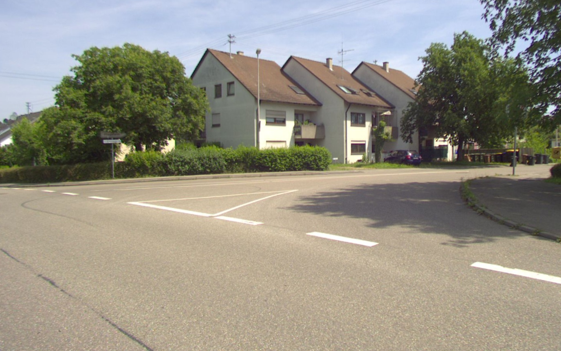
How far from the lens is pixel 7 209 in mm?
12863

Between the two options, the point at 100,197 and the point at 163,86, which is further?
the point at 163,86

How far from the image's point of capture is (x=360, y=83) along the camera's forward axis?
46105 millimetres

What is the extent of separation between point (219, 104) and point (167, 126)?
38.4 ft

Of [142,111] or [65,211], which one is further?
[142,111]

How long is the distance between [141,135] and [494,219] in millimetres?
26751

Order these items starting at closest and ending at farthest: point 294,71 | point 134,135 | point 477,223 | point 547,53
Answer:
point 477,223
point 547,53
point 134,135
point 294,71

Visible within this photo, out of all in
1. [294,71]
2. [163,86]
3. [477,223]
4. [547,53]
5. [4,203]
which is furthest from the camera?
[294,71]

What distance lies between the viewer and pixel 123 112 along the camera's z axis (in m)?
26.5

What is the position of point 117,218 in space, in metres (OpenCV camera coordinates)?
(-3.83, 0.98, 10.02)

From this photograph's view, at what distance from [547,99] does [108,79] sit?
25653 millimetres

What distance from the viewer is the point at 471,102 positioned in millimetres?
31843

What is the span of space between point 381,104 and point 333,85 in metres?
5.79

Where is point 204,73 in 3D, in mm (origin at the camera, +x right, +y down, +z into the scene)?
(-7550, -9994, 41092)

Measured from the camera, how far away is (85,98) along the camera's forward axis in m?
29.5

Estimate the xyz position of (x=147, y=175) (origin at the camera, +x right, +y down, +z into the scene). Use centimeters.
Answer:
(-856, 0, 2726)

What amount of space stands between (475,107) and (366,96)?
13369 millimetres

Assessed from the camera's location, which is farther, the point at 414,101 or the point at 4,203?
the point at 414,101

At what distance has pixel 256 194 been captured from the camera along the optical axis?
48.2 ft

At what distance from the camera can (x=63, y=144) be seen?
87.6 feet

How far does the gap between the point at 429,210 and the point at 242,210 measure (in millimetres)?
4776

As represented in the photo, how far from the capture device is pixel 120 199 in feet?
48.5

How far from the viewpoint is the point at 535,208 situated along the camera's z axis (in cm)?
944
